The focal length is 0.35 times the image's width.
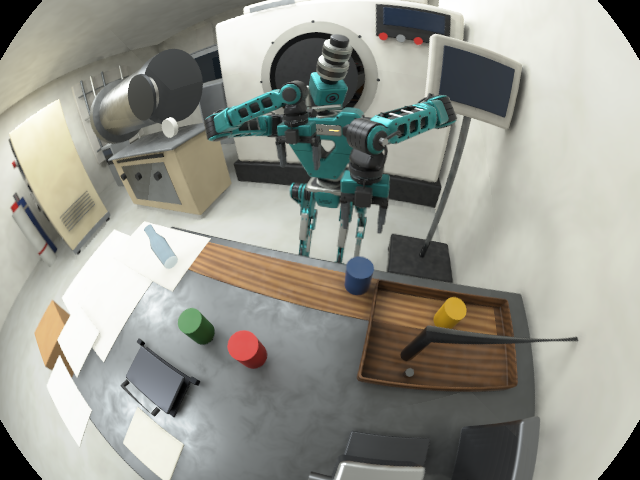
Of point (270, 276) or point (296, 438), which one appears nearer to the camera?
point (296, 438)

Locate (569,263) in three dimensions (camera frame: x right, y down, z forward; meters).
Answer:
(0.760, 0.072, 0.357)

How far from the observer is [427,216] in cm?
207.2

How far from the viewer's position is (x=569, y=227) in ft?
1.215

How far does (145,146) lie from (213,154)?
863 mm

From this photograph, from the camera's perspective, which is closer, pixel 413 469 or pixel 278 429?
pixel 413 469

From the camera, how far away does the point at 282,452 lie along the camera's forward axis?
1.126ft

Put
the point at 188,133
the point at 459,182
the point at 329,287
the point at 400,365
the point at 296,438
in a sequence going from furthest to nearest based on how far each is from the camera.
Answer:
the point at 188,133, the point at 459,182, the point at 329,287, the point at 400,365, the point at 296,438

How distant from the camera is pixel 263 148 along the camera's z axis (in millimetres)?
2269

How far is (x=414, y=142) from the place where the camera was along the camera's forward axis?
1.774 m

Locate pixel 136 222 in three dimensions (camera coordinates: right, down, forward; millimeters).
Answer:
(-2450, -234, 2234)

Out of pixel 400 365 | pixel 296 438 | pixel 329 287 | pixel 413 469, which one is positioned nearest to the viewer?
pixel 413 469

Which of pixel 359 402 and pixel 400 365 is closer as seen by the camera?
pixel 359 402

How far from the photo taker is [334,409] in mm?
425

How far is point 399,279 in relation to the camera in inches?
27.19

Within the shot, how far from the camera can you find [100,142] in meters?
2.706

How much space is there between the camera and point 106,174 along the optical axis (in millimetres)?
3257

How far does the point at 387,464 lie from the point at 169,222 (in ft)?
9.092

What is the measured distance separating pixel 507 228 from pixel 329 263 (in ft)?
2.808

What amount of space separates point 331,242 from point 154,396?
1636 mm

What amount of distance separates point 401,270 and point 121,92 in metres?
3.023

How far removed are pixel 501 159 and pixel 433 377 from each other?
1098 millimetres

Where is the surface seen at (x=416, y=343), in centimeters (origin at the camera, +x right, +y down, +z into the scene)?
(19.8, 21.3, 39.0)
